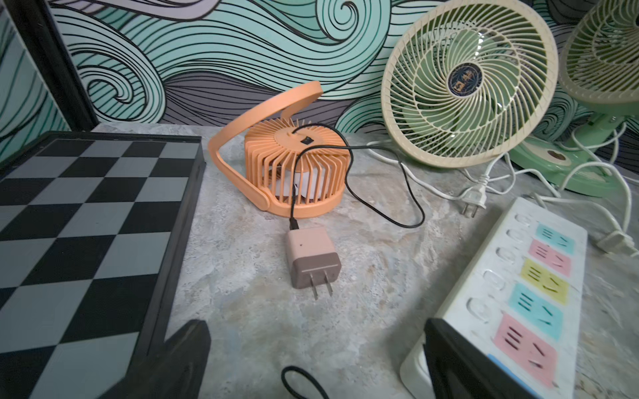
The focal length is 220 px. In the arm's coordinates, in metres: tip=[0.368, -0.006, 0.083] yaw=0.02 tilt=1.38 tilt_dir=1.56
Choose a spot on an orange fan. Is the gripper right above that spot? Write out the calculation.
Orange fan: at (274, 138)
Where the gripper would land: (302, 387)
Gap right in the picture ≈ -0.046 m
Gap up in the picture ≈ 0.199 m
Picture right, in the arm's axes = (cos(yaw), sin(yaw)) = (cos(0.02), sin(0.02)) = (1.000, 0.020)
Picture up, in the arm's axes = (-sin(yaw), cos(yaw)) = (-0.020, 1.000)
Move = gap right * picture right + gap up * picture up = -0.046 * (1.000, 0.020) + 0.199 * (-0.020, 1.000) = (-0.050, 0.198) m
Goal = tip + move = (0.368, -0.006) + (-0.050, 0.198) = (0.318, 0.192) m
Length of the move = sqrt((-0.050)^2 + 0.198^2) = 0.204 m
Lined up (within 0.02 m)? 0.204 >= 0.02, so no
